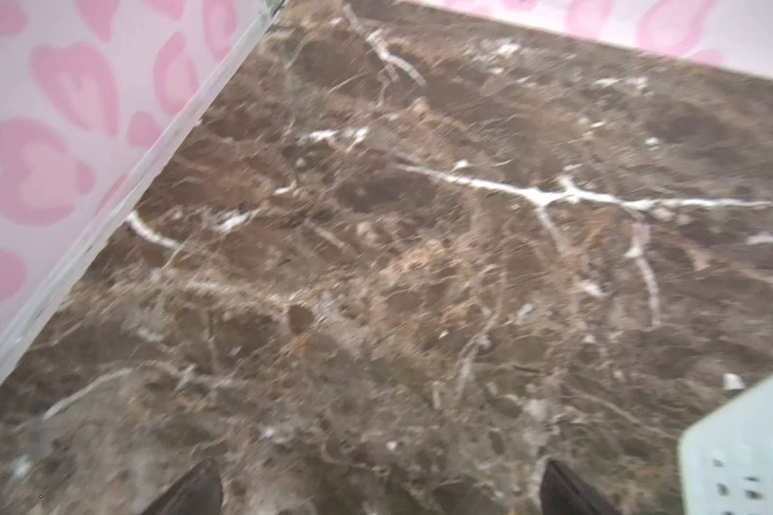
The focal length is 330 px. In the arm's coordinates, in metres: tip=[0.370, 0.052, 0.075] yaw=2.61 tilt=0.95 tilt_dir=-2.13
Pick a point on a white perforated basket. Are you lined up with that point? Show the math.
White perforated basket: pixel (759, 475)
Going straight down, the gripper lands at: (370, 478)
Gap right in the picture: about 0.142 m
Gap up in the picture: about 0.000 m
Picture right, in the arm's axes = (cos(yaw), sin(yaw)) = (cos(2.61), sin(2.61)) = (-0.862, 0.507)
Picture up, in the arm's axes = (-sin(yaw), cos(yaw)) = (-0.507, -0.862)
Move = gap right * picture right + gap up * picture up = 0.142 * (-0.862, 0.507) + 0.000 * (-0.507, -0.862) = (-0.122, 0.072) m
Goal = tip + move = (0.370, 0.052) + (-0.122, 0.072) = (0.248, 0.124) m
Length of the move = sqrt((-0.122)^2 + 0.072^2) = 0.142 m
Lined up (within 0.02 m)? 0.142 >= 0.02, so no
